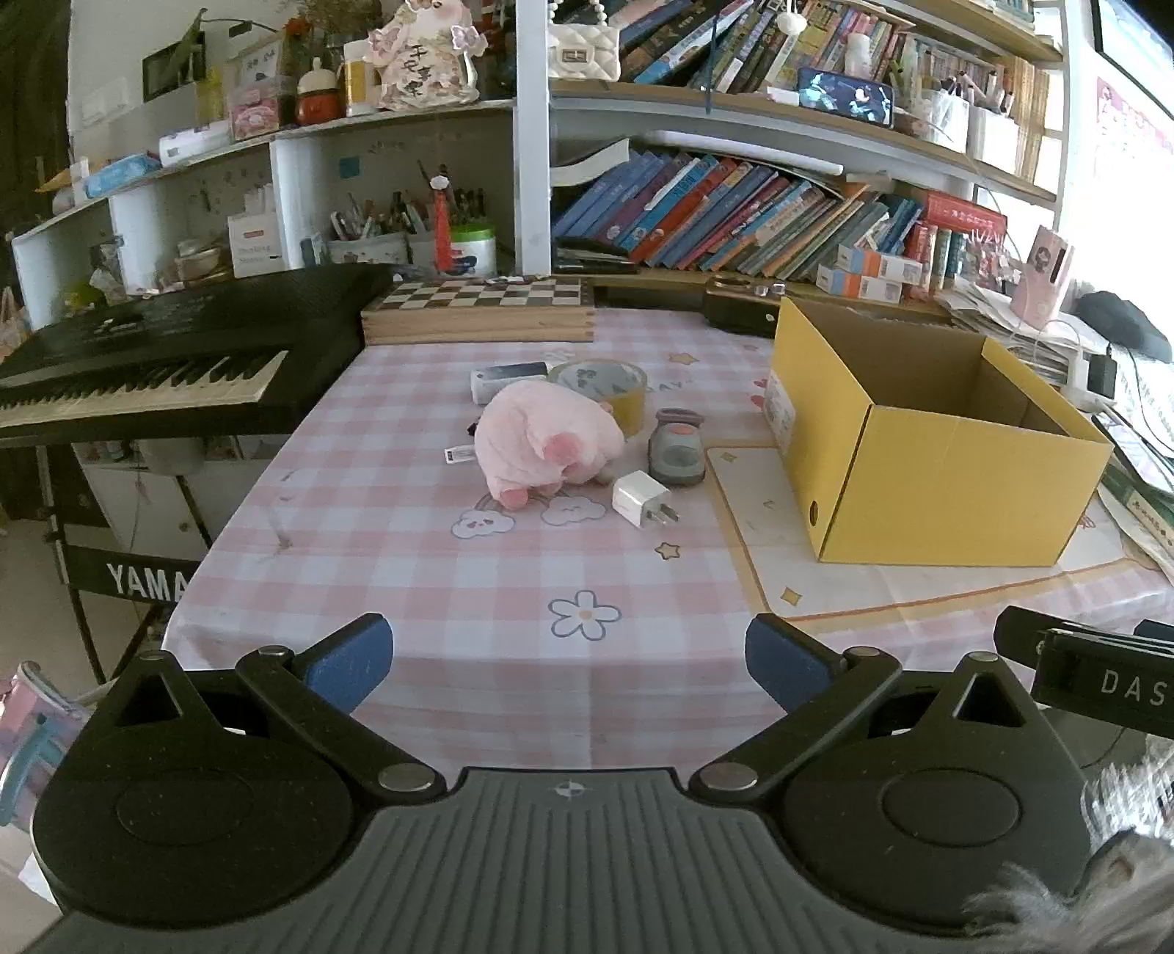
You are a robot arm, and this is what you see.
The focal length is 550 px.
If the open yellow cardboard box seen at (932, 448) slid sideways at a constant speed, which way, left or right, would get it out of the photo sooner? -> right
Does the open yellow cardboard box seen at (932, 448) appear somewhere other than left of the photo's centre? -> yes
